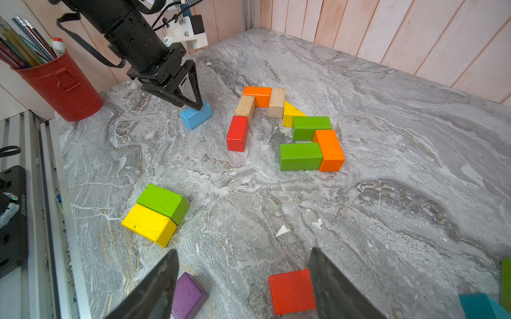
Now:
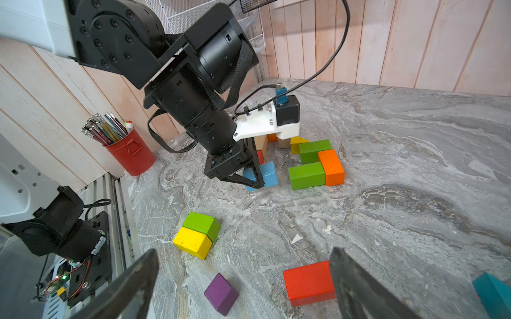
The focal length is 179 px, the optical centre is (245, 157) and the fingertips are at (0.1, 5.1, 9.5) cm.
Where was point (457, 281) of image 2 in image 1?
[445, 292]
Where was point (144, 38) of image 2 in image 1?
out of view
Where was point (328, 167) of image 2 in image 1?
[327, 151]
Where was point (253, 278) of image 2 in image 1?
[228, 275]
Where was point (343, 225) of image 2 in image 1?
[336, 219]
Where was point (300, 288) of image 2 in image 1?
[289, 299]
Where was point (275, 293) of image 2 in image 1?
[254, 297]
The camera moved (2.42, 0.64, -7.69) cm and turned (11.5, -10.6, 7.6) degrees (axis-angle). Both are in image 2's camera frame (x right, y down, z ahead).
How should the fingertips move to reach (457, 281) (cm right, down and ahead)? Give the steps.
Same point in image 1: (445, 292)
Lens distortion: small
Corrected for the turn = (445, 292) rotated by (-11.5, 10.6, -7.6) degrees = (643, 375)
Shift in x = 643 − 457 = 186 px
Pixels from centre = 643 − 245 = 398 px
Depth = (focal length × move right − pixels from centre × move ahead) / shift = (179 × 2.42 − 398 × (-7.69)) / 186 = (433.18 − (-3060.62)) / 186 = 3493.8 / 186 = 18.8 cm
Right of the camera ≈ 22.4 cm
Down from the camera ≈ 12.2 cm
Offset = (right, down, depth) − fingertips = (22.4, 12.2, 18.8) − (0.1, 5.1, 9.5) = (22.3, 7.1, 9.3) cm
Would the fingertips close on that exact spot? no
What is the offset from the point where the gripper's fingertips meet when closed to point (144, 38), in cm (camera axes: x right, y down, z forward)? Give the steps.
Same point in image 1: out of view, so can't triangulate
Estimated depth ≈ 16.6 cm
Right of the camera ≈ -9.4 cm
Down from the camera ≈ -10.3 cm
Offset = (right, down, depth) − fingertips = (-9.4, -10.3, 16.6) − (0.1, 5.1, 9.5) = (-9.5, -15.4, 7.1) cm
Would the fingertips close on that exact spot? no
